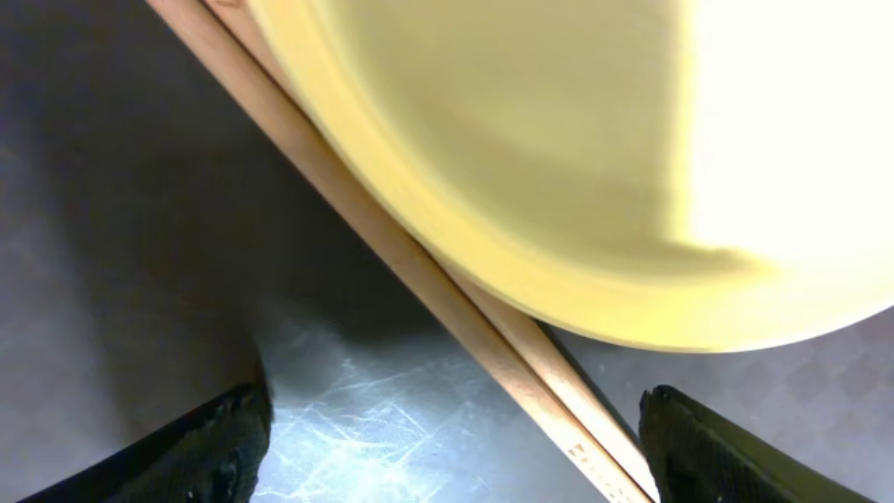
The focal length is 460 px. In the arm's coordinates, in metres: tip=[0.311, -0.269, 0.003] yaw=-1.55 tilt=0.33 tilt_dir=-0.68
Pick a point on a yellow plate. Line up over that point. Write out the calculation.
Yellow plate: at (625, 151)
Where the gripper would land: (436, 388)
Offset right in the image ≈ 0.042 m
Offset up in the image ≈ 0.054 m
Image right, in the arm's axes = (cos(yaw), sin(yaw)) = (cos(-1.55), sin(-1.55)) = (0.021, -1.000)
Image up, in the arm's axes = (-sin(yaw), cos(yaw)) = (1.000, 0.021)
Move = offset right × image right + offset up × image up = 0.042 × (0.021, -1.000) + 0.054 × (1.000, 0.021) = (0.055, -0.041) m
Target = tip + move = (0.311, -0.269) + (0.055, -0.041) = (0.366, -0.310) m
Distance to move = √(0.055² + (-0.041)²) = 0.069 m
Already lined up (within 0.02 m)? 0.069 ≥ 0.02, so no
